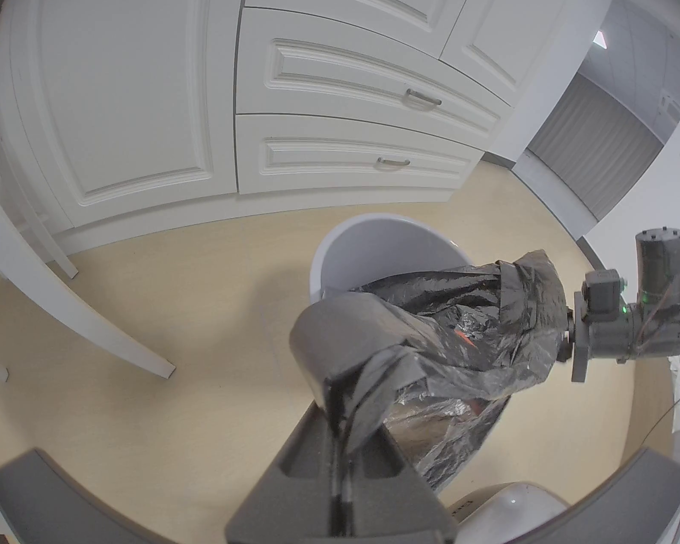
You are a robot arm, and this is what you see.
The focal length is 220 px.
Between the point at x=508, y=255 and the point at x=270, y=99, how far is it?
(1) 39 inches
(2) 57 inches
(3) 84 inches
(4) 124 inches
1
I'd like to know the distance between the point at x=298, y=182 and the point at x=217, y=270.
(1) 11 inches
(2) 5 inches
1
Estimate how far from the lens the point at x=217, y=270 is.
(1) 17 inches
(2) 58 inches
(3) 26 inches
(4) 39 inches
1
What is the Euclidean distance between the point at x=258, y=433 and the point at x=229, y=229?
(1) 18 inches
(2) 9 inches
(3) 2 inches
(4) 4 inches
1
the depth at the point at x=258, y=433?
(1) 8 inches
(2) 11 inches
2
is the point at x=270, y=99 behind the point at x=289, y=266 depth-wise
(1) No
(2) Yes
1
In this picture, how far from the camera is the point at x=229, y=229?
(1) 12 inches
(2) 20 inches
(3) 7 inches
2
